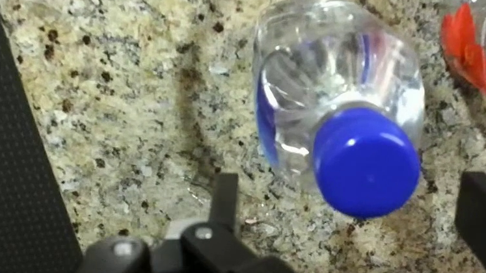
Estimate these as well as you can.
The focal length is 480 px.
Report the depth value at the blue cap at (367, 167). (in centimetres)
13.3

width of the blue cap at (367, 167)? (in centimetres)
2.8

